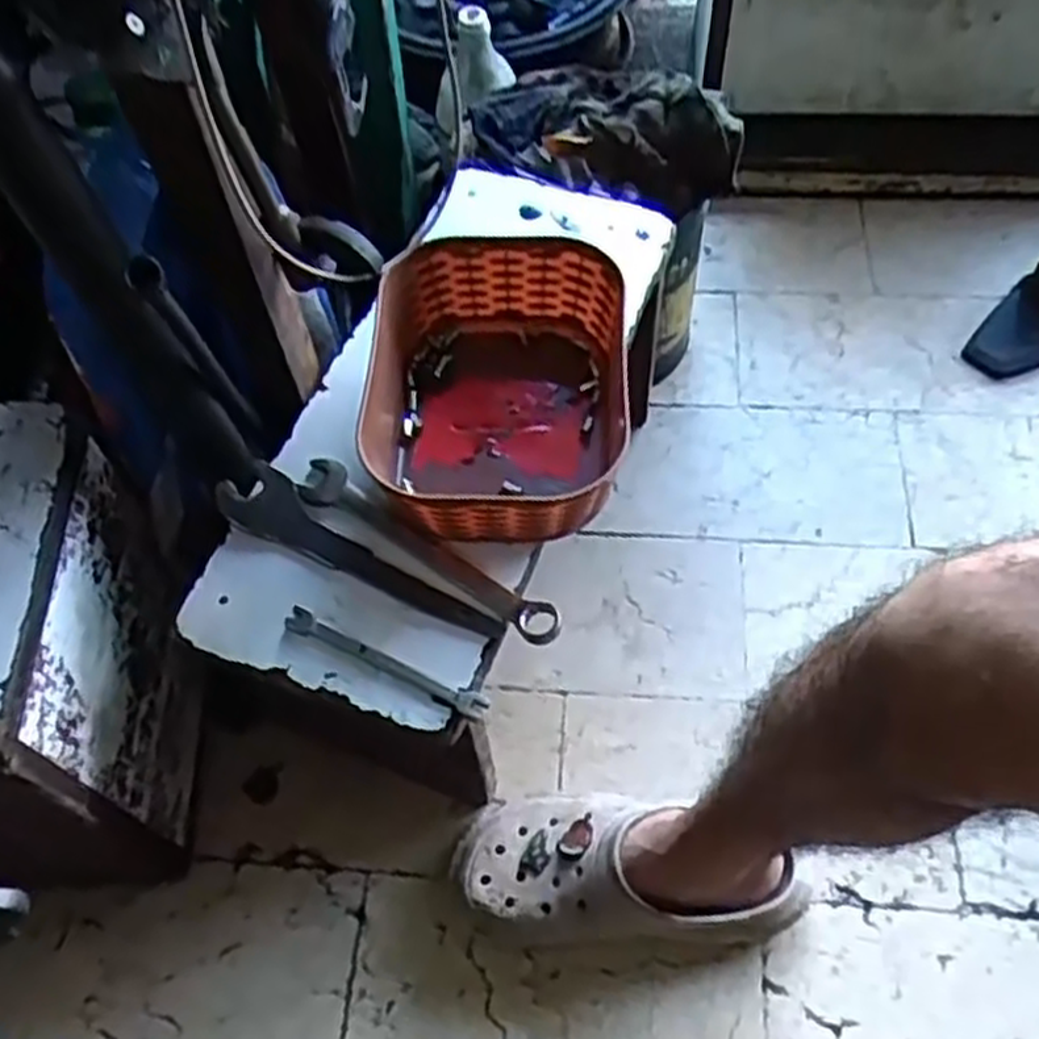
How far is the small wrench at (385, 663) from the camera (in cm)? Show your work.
Edge pixels: (288, 615), (486, 711)
Real size parallel to the image plane ≈ 13.0 cm
Size in pixels = √((486 - 288)² + (711 - 615)²) = 220 px
Focal length ≈ 970 px
Distance from the camera = focal length · real size / size in pixels = 970 · 13.0 / 220 = 57.3 cm
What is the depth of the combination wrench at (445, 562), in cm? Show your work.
Edge pixels: (308, 474), (561, 631)
Real size parallel to the image plane ≈ 18.9 cm
Size in pixels = √((561 - 308)² + (631 - 474)²) = 298 px
Distance from the camera = focal length · real size / size in pixels = 970 · 18.9 / 298 = 61.5 cm
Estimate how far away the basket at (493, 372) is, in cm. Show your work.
Edge pixels: (499, 237), (499, 541)
Real size parallel to the image plane ≈ 20.0 cm
Size in pixels = 541 - 237 = 304 px
Distance from the camera = focal length · real size / size in pixels = 970 · 20.0 / 304 = 63.8 cm
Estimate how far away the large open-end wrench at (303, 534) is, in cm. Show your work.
Edge pixels: (253, 467), (498, 636)
Real size parallel to the image plane ≈ 18.8 cm
Size in pixels = √((498 - 253)² + (636 - 467)²) = 298 px
Distance from the camera = focal length · real size / size in pixels = 970 · 18.8 / 298 = 61.2 cm
